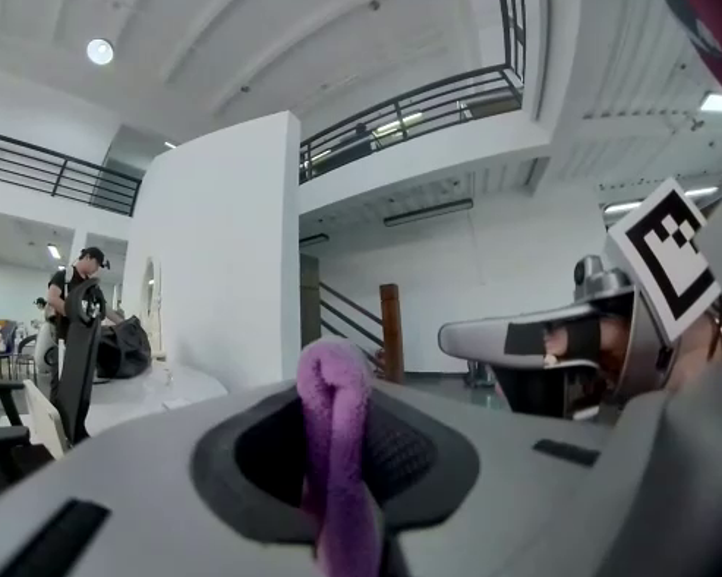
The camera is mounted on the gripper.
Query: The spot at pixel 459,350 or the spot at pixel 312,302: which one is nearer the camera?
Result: spot at pixel 459,350
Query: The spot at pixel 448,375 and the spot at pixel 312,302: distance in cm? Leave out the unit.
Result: 272.4
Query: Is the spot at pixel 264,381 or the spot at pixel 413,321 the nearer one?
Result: spot at pixel 264,381
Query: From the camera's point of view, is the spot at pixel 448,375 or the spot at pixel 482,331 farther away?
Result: spot at pixel 448,375
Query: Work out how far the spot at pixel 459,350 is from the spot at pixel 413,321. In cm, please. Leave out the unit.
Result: 312.9
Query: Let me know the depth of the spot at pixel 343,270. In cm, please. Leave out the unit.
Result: 367.9
